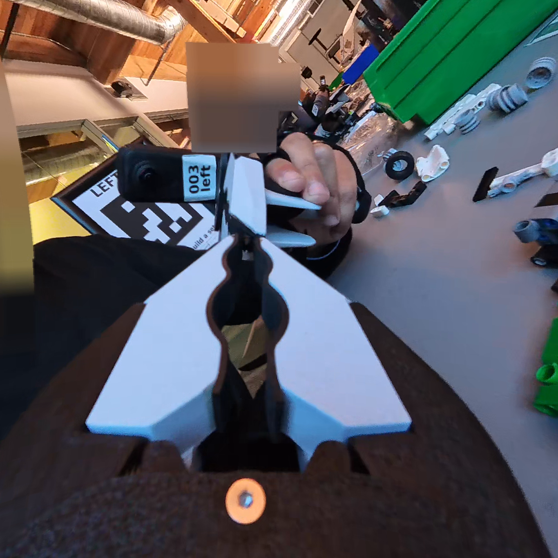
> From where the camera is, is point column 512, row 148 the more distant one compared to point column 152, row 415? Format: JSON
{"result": true}
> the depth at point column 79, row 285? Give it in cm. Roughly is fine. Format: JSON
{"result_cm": 37}
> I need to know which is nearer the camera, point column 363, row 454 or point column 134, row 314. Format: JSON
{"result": "point column 363, row 454"}
